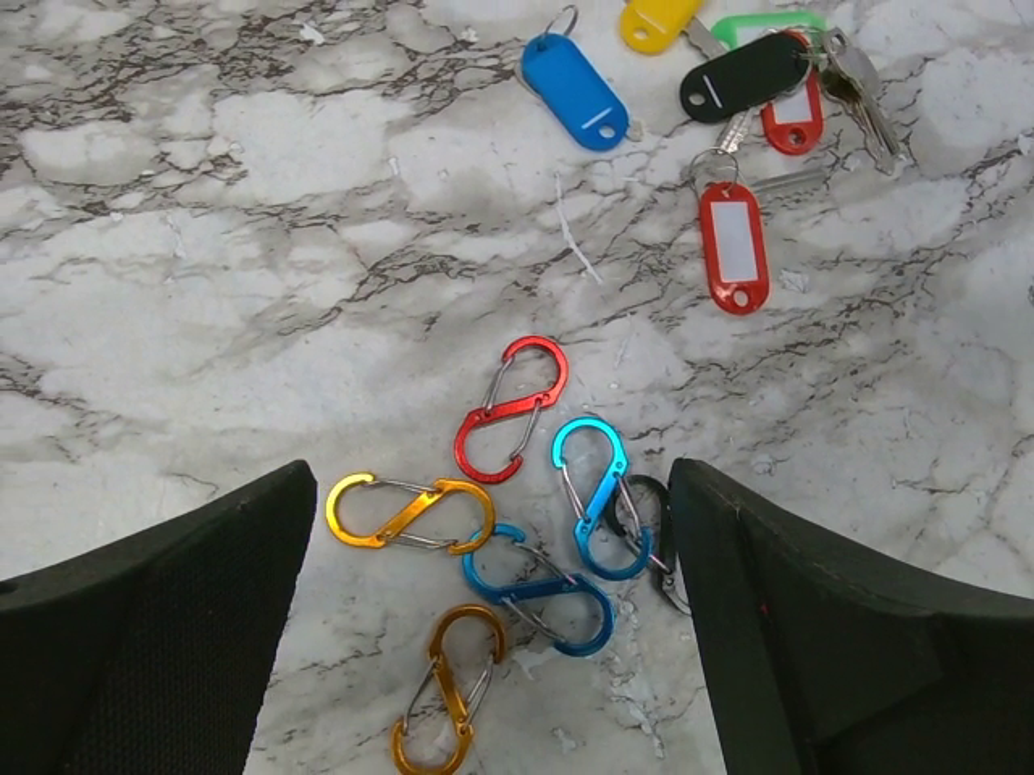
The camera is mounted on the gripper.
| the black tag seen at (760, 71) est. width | 2.3 cm |
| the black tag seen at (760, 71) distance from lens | 23.0 cm |
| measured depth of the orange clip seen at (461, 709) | 18.4 cm |
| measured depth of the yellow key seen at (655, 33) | 23.5 cm |
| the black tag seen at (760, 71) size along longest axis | 4.9 cm |
